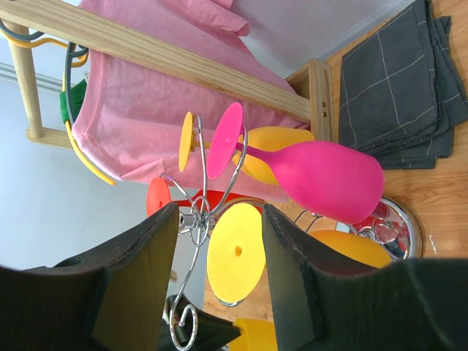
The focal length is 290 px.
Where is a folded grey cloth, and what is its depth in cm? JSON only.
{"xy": [398, 88], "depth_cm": 45.5}
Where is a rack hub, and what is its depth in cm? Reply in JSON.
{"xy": [191, 219], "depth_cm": 31.3}
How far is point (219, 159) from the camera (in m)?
0.266
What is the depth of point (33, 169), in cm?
83.1
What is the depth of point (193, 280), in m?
1.018
